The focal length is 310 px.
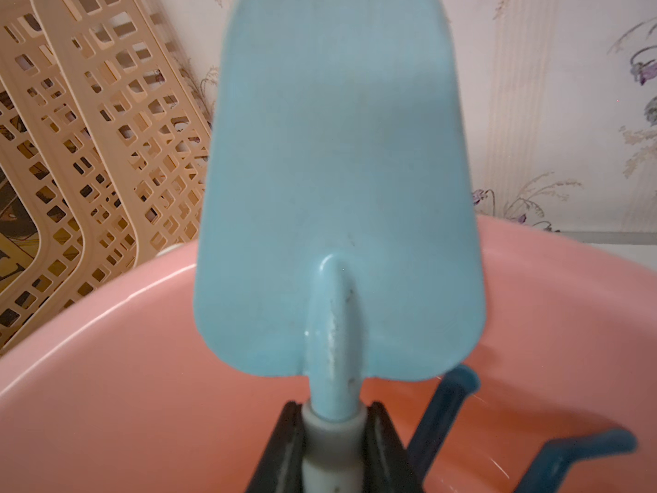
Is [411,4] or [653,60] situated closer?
[411,4]

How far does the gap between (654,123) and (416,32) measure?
29.7 centimetres

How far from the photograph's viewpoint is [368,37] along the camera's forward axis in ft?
0.242

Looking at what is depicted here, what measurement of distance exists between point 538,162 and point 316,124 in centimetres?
29.8

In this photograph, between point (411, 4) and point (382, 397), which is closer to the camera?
point (411, 4)

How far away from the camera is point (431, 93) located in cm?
7.6

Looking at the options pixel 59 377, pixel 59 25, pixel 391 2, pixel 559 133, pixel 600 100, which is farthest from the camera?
pixel 559 133

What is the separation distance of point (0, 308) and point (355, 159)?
42.5 cm

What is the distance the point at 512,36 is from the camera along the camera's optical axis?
0.244 m

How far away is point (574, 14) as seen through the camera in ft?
0.734

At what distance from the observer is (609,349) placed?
7.0 cm

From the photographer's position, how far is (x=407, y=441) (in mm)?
131

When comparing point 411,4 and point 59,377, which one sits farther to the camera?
point 59,377

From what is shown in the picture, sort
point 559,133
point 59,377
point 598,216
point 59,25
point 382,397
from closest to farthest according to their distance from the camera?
point 59,377
point 382,397
point 59,25
point 559,133
point 598,216

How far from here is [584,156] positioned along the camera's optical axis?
276mm

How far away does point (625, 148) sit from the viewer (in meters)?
0.263

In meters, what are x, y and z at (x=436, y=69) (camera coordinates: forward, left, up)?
(0.075, -0.026, 0.040)

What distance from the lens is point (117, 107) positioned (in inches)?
10.49

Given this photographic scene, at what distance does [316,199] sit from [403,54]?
0.038 metres

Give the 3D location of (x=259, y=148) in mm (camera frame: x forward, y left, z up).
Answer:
(80, 18, 24)

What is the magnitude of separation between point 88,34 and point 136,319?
0.254m

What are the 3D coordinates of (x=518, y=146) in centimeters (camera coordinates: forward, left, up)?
(29.1, -17.9, 8.8)
